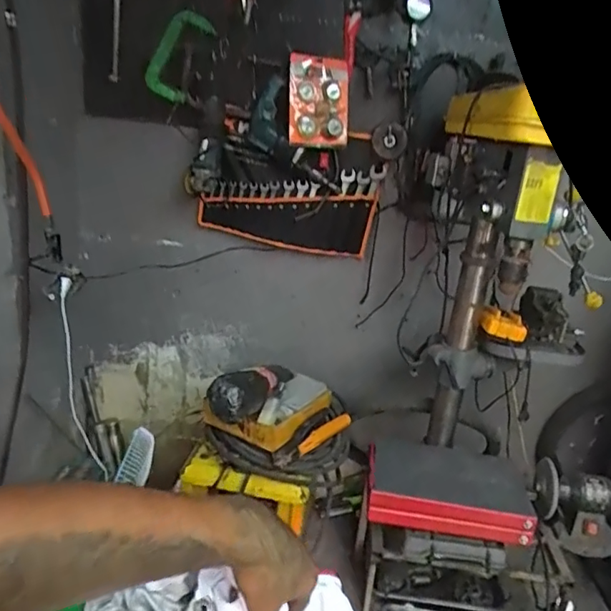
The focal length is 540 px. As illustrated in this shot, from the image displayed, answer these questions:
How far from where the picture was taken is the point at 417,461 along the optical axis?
1492 mm

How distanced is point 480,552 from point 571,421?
2.508 feet

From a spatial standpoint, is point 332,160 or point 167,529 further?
point 332,160

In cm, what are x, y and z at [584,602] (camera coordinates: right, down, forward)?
(93.5, 99.2, 181.6)

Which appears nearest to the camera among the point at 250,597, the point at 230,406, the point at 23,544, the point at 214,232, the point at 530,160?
the point at 23,544

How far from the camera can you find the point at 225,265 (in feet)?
5.281

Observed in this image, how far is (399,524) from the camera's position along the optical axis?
120.9cm

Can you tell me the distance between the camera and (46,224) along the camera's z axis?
119.8 cm

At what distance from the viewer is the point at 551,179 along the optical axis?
977 mm

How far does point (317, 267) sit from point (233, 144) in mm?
436

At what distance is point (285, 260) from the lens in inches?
64.85

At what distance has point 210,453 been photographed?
1373mm

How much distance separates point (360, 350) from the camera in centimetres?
171.7

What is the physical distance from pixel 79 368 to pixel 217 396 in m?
0.760

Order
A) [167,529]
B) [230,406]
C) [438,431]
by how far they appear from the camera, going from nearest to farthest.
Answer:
1. [167,529]
2. [230,406]
3. [438,431]

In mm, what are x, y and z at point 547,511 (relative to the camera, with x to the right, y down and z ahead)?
(567, 483, 1271)

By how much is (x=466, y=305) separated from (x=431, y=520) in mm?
499

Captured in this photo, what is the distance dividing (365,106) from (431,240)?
16.46 inches

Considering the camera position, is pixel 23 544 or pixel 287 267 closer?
pixel 23 544

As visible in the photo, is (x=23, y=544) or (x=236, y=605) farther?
(x=236, y=605)

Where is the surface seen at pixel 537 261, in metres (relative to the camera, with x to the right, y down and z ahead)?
(0.688, -0.130, 1.608)

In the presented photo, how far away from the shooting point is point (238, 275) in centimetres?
166.8

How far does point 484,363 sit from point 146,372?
1067 mm
